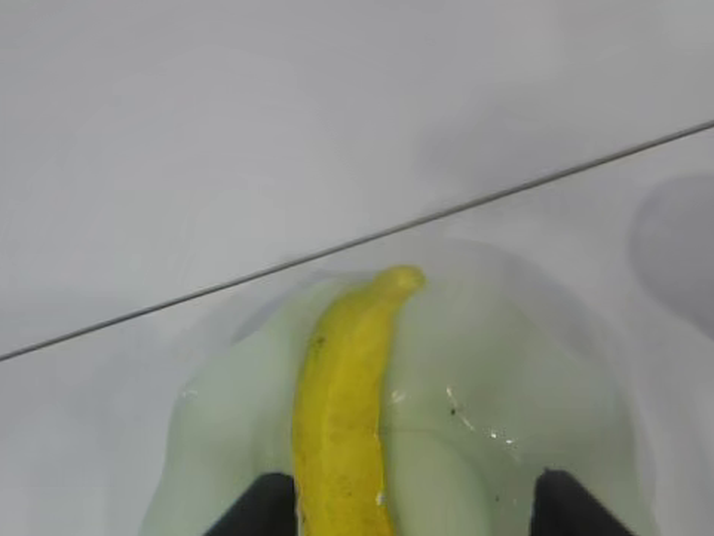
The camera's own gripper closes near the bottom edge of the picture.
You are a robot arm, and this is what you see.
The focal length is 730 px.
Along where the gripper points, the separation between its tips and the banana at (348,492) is 7 inches.
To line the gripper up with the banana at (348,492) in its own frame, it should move 1 inch to the left and 4 inches down.
